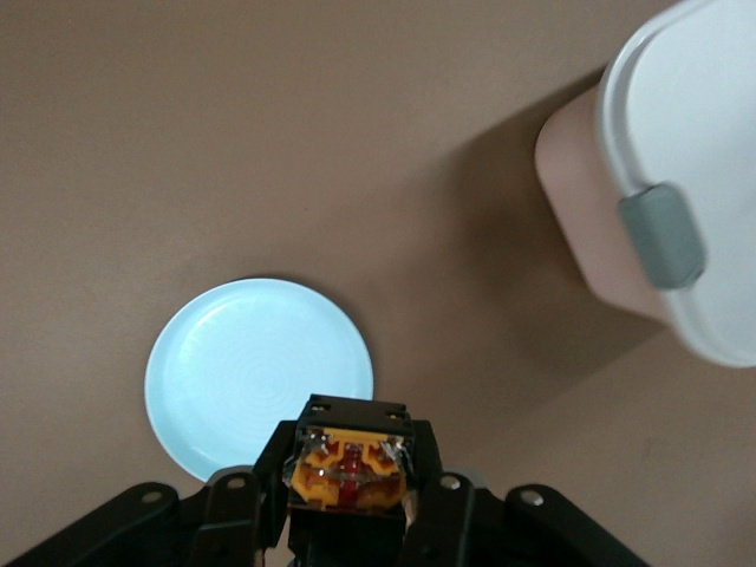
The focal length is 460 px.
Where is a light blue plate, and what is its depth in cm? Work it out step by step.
Pixel: (236, 372)
Opposite edges: (150, 422), (344, 314)
Apparent size = √((344 - 150)² + (422 - 314)²) = 222 px
Physical size ≈ 18.1 cm
Distance from the camera = focal length · physical size / apparent size = 460 · 18.1 / 222 = 37.5 cm
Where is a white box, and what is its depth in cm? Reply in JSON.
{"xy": [691, 154], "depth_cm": 27.6}
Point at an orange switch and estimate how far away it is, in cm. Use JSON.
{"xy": [350, 467], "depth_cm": 12.5}
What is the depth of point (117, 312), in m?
0.372
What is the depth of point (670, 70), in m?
0.268
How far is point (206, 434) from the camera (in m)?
0.386
